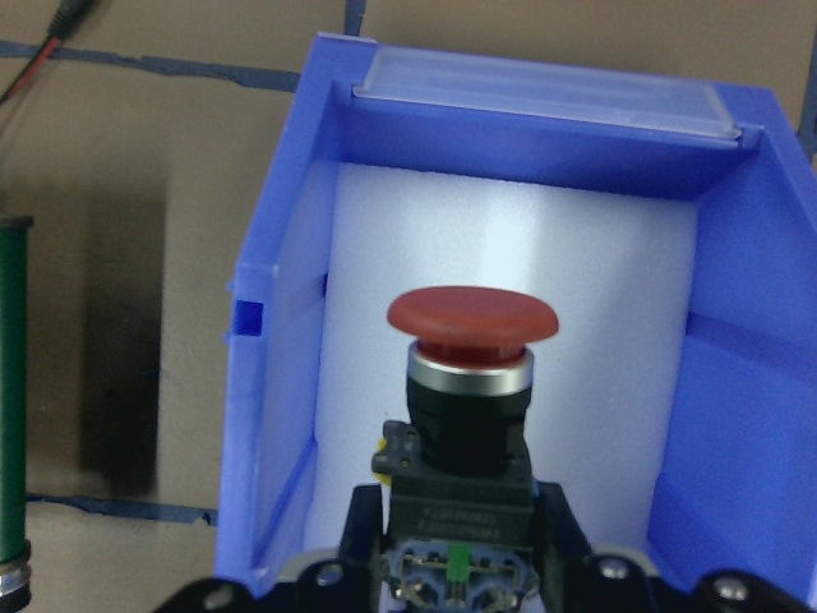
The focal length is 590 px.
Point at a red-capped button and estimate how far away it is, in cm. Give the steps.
Pixel: (464, 325)
Opposite edges: (389, 319), (554, 334)
Span in pixels = √((554 - 389)² + (334 - 319)²) = 166 px
Actual span ≈ 4.0 cm
Depth = focal length · actual span / span in pixels = 590 · 4.0 / 166 = 14.2 cm
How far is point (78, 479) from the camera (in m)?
0.329
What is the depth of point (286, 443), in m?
0.227
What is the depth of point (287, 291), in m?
0.197
